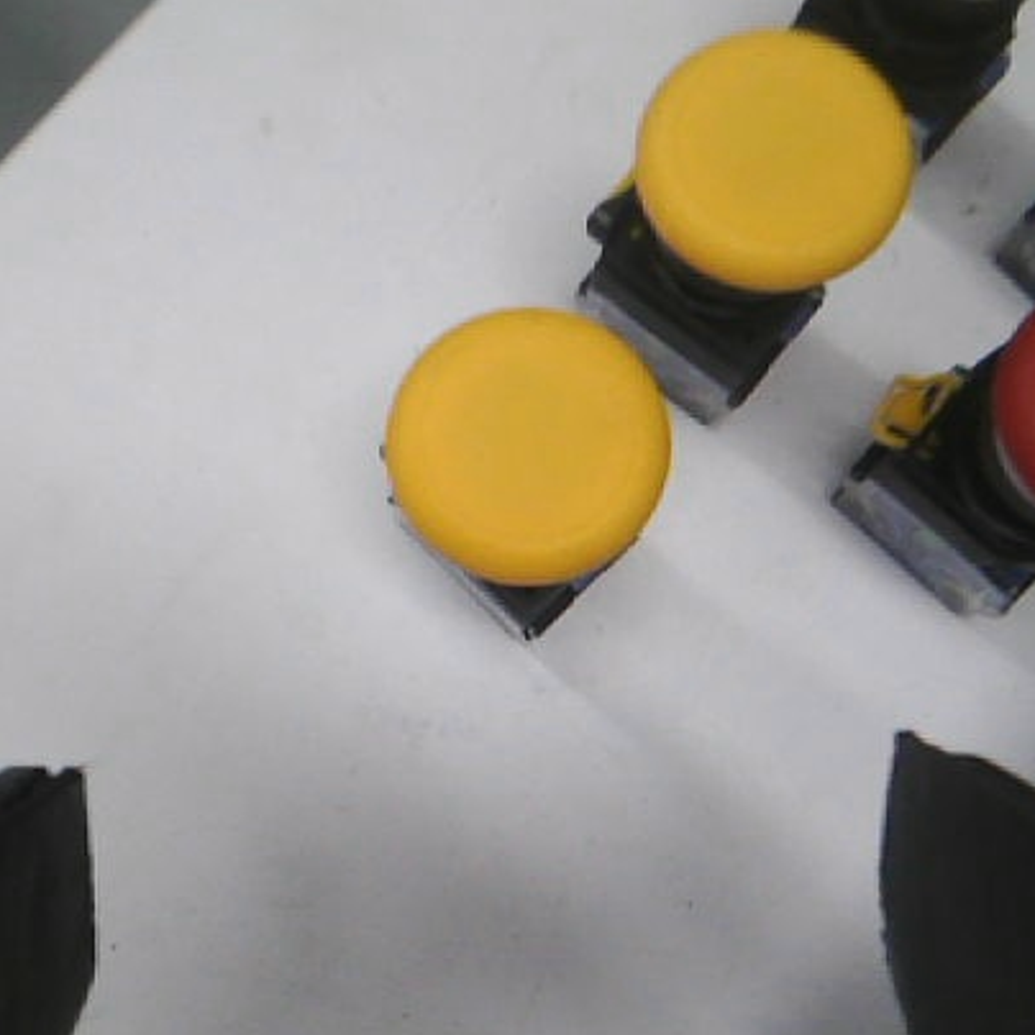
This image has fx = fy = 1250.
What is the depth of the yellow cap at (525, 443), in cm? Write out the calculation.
True size ≈ 3.7 cm
Edges: (403, 383), (653, 507)
Size in pixels = √((653 − 403)² + (507 − 383)²) = 279 px
Distance from the camera = focal length × true size ÷ size in pixels = 1250 × 3.7 ÷ 279 = 16.6 cm
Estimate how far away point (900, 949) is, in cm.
11.2
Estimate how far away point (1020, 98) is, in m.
0.252
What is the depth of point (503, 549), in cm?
16.3
